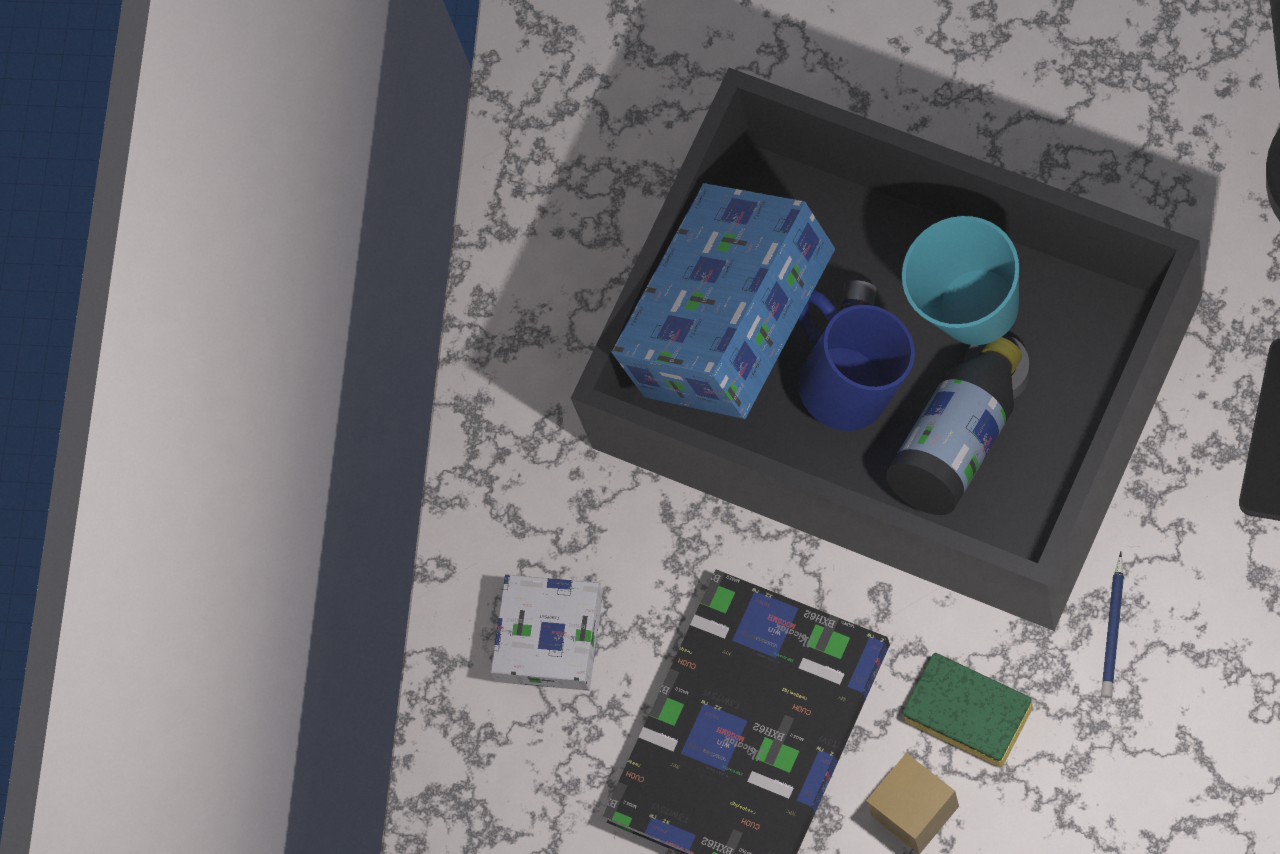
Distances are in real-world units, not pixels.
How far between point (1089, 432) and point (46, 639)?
3.102ft

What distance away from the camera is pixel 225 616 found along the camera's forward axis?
3315 millimetres

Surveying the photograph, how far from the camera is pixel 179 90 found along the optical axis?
311.6 cm

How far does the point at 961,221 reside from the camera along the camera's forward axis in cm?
339.1

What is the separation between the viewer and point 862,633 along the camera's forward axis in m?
3.40

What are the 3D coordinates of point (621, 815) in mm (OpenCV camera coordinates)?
(-14, 300, 3377)

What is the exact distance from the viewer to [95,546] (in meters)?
2.96

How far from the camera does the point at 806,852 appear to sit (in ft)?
11.06

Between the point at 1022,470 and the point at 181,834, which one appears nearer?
the point at 181,834

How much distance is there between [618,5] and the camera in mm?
3630

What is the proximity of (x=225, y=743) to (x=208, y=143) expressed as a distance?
0.47 metres

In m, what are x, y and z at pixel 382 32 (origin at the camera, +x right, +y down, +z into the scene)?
(-0.221, -0.339, 3.760)

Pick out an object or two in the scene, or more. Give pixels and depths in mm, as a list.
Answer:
- bottle (956,430): 3372 mm
- cube (912,803): 3322 mm

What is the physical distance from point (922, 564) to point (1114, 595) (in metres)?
0.15

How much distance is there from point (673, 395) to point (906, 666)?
0.28 meters

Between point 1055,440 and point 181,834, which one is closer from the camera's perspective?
point 181,834

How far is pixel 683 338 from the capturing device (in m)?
3.36
